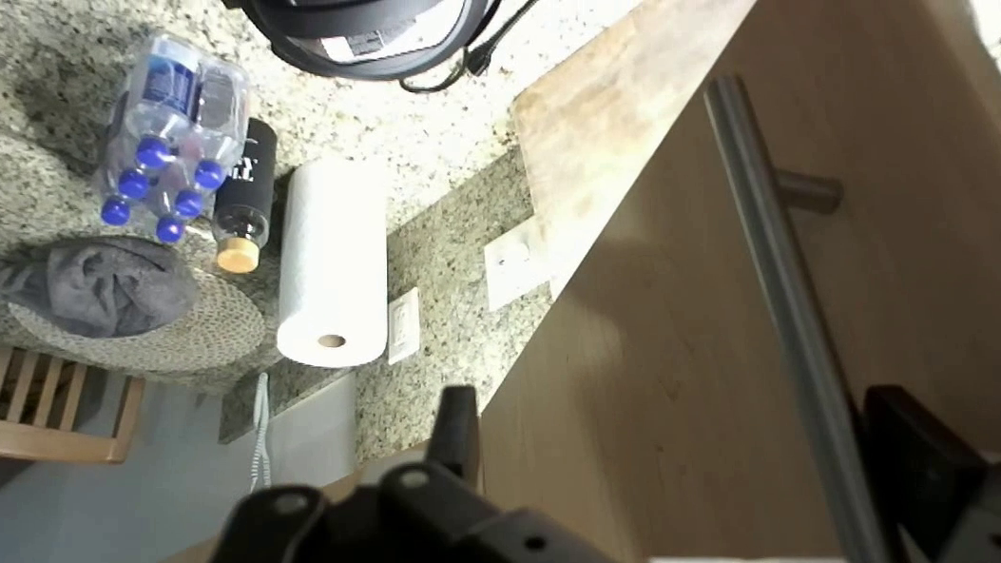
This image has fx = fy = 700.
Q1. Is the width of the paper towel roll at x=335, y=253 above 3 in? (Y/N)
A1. Y

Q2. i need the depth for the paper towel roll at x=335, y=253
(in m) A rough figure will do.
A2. approx. 1.01 m

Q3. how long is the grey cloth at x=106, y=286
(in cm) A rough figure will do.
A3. approx. 29 cm

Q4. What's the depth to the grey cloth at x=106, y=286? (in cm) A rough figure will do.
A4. approx. 102 cm

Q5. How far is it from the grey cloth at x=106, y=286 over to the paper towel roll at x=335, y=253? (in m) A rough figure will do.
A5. approx. 0.34 m

